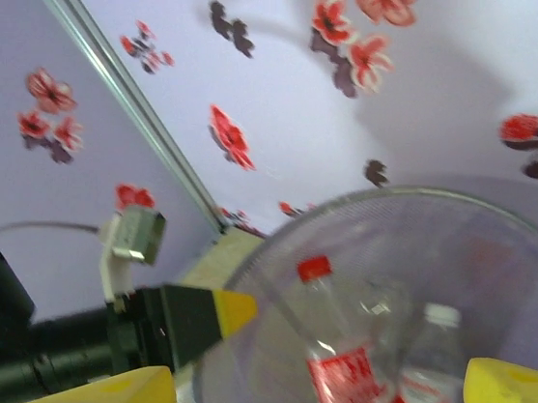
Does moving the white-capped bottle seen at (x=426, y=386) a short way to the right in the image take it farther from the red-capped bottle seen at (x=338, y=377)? yes
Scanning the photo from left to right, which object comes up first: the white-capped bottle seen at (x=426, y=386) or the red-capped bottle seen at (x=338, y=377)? the red-capped bottle
